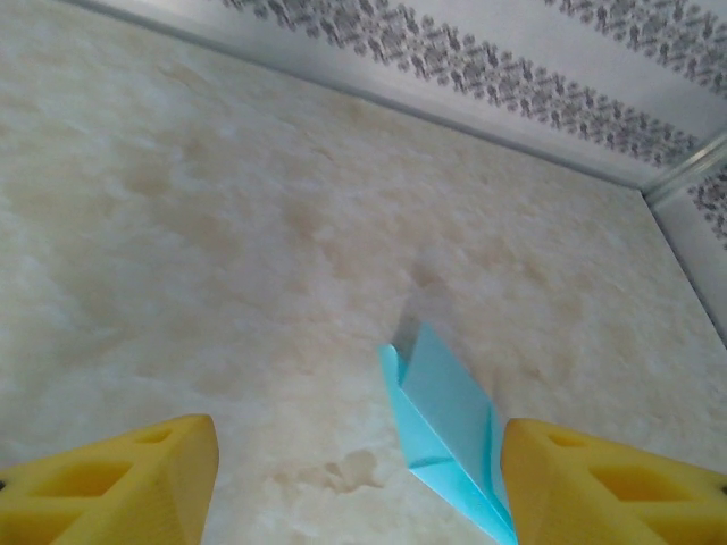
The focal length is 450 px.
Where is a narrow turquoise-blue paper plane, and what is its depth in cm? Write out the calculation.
Pixel: (450, 428)
Endpoints: (425, 324), (471, 520)
Span in the image = √((471 − 425)² + (520 − 324)²) = 201 px
Actual span ≈ 15.2 cm
Distance from the camera = focal length × actual span ÷ span in the image = 450 × 15.2 ÷ 201 = 34.0 cm
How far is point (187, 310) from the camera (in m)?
0.321
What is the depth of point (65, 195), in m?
0.325
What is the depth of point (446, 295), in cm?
43.8
